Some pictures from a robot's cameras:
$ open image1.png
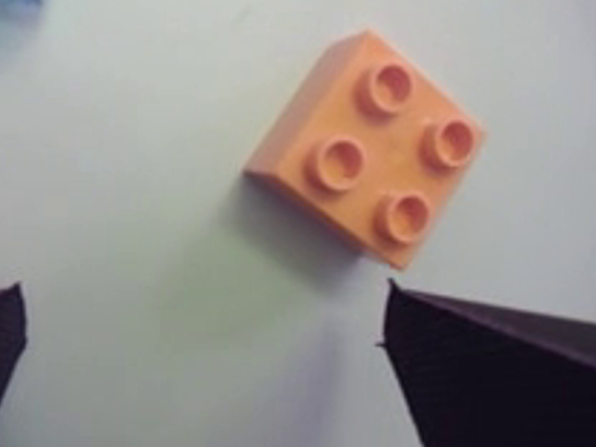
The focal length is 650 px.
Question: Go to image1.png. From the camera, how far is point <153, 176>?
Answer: 4.7 in.

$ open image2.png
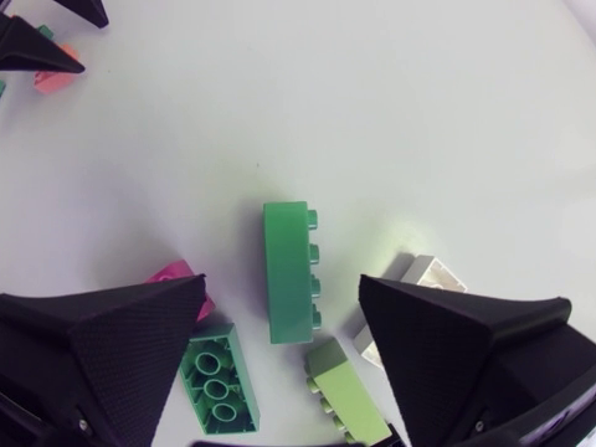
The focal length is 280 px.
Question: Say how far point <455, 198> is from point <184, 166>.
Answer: 6.5 in.

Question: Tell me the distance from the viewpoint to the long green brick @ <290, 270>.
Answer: 4.7 in.

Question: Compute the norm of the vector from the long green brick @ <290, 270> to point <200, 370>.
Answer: 2.8 in.

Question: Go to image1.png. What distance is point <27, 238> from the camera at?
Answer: 4.4 in.

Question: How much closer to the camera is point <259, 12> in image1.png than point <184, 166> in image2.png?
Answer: 1.1 in.

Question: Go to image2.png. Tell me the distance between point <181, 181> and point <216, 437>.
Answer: 6.6 in.

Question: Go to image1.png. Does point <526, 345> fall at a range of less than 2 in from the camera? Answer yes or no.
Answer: No.

